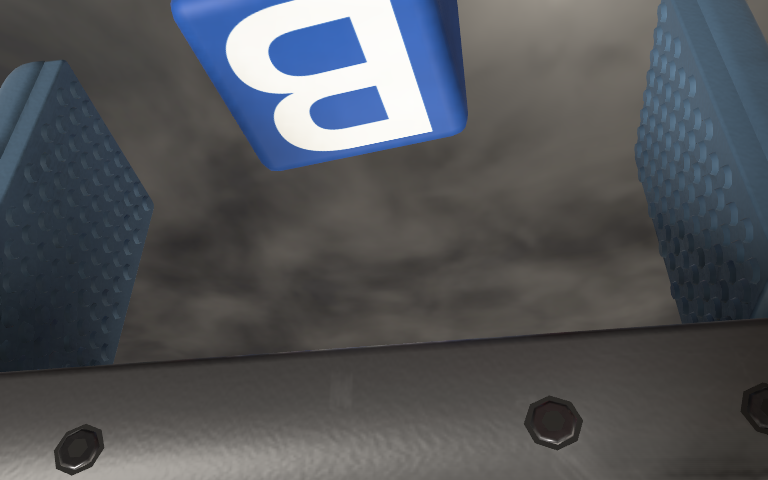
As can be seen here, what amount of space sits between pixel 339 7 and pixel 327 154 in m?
0.04

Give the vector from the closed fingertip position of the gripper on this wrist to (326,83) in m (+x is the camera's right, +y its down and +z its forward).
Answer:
(-0.008, -0.007, 0.008)

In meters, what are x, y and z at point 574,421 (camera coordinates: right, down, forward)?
(0.016, 0.015, 0.062)

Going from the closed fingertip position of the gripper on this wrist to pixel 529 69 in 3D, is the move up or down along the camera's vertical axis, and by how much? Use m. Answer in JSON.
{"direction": "up", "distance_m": 0.022}

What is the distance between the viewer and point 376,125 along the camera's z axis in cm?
14.6

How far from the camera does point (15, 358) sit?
101mm

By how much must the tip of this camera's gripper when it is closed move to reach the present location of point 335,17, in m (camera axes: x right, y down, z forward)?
(-0.006, -0.015, -0.003)

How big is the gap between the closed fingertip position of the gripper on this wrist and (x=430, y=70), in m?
0.01

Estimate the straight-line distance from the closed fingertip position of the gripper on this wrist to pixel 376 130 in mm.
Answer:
18

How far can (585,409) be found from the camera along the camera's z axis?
0.206 feet

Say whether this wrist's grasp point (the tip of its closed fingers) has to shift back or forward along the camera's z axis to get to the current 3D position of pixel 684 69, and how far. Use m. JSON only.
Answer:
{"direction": "back", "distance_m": 0.027}

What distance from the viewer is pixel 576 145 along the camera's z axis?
21.5 cm

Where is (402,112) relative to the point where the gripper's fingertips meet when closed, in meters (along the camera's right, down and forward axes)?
(0.006, -0.002, 0.014)

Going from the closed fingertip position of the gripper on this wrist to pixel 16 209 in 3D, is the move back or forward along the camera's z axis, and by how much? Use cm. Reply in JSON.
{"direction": "back", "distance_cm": 2.7}

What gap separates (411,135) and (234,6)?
0.04m

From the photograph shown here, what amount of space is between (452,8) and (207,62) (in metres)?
0.05

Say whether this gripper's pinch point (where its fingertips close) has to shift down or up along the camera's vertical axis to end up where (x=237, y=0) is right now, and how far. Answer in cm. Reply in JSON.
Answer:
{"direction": "up", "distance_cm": 1.8}

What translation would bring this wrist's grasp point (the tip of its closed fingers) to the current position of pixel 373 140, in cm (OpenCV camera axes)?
(0.0, 0.3, 2.0)

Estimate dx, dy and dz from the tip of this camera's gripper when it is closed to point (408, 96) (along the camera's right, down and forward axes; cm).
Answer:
(0.7, -0.5, 1.1)

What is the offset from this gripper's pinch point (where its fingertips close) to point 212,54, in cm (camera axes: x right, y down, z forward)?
(-2.9, -1.1, 0.3)
